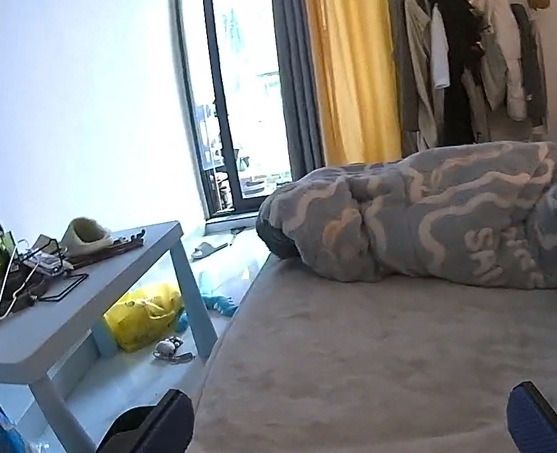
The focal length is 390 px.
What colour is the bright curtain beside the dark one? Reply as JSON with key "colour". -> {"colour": "yellow"}
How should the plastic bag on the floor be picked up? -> Gently, gripping the gathered plastic
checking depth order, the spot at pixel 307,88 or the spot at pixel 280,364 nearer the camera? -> spot at pixel 280,364
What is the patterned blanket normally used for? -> Keeping warm in bed
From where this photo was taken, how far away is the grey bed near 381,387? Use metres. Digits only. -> 0.35
